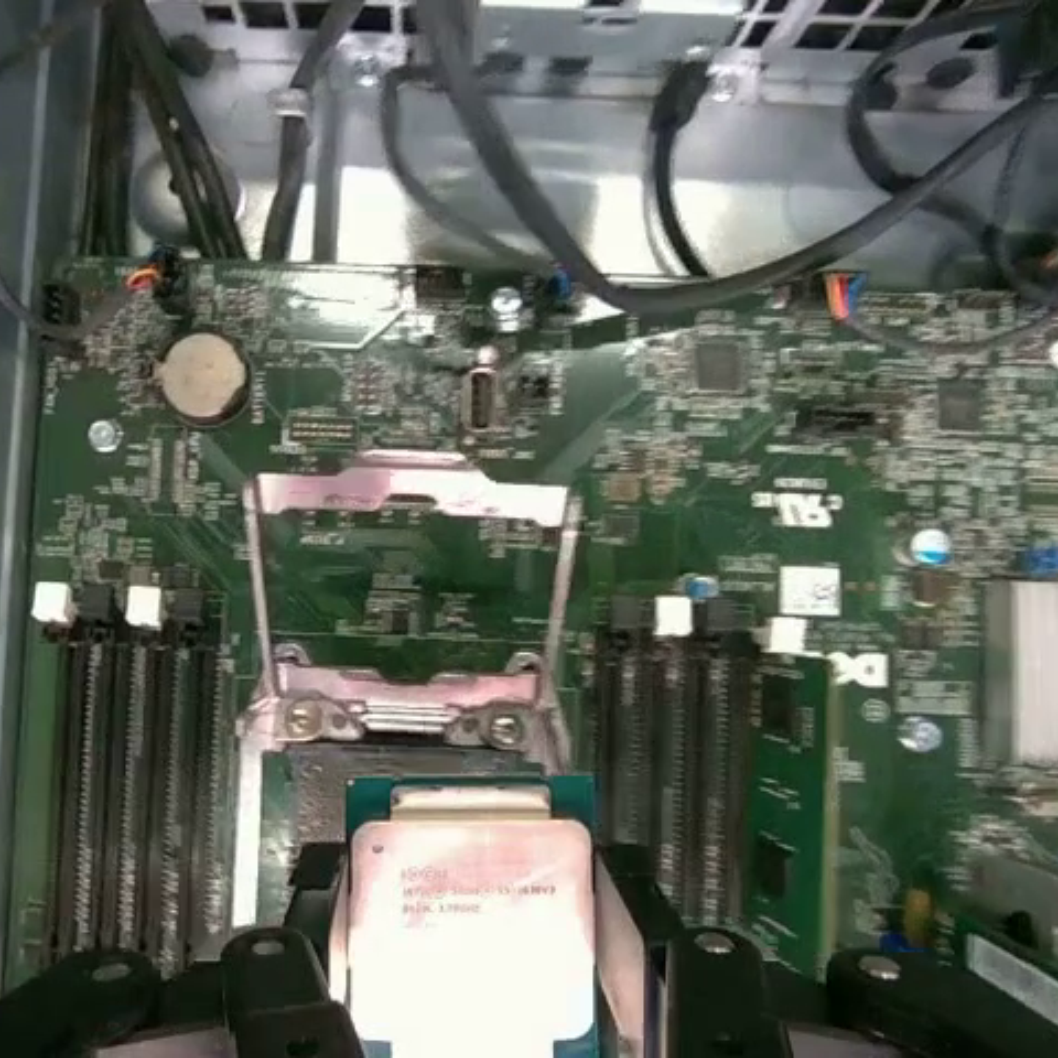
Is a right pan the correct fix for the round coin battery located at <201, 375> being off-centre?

no

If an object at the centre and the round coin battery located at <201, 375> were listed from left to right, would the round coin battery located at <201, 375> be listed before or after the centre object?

before

